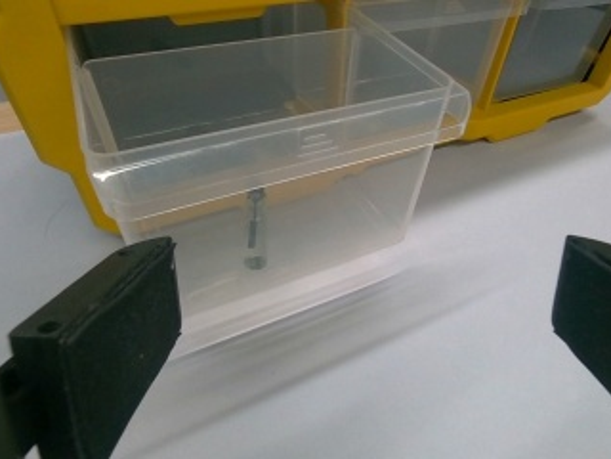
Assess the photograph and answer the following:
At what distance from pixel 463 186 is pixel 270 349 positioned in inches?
6.53

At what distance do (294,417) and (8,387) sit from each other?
12.1 centimetres

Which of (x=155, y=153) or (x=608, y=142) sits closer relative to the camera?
(x=155, y=153)

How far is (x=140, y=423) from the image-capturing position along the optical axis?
0.520 feet

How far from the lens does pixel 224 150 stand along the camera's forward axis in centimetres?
11.1

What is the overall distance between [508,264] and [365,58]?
0.431ft

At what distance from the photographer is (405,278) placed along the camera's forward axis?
0.211m

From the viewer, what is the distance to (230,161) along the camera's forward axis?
0.113m

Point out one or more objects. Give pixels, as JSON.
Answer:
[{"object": "small screw", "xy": [254, 230]}]

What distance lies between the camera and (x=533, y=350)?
183 mm

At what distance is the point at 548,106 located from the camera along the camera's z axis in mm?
304

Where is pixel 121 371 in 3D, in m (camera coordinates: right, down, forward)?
(-0.031, 0.024, 0.071)

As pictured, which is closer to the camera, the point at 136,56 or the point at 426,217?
the point at 136,56

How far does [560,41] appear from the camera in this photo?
0.944 ft

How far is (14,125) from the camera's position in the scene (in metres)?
0.337

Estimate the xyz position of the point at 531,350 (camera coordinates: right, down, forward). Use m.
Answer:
(0.103, 0.055, 0.183)

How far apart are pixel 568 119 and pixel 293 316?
0.295 metres

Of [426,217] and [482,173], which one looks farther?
[482,173]
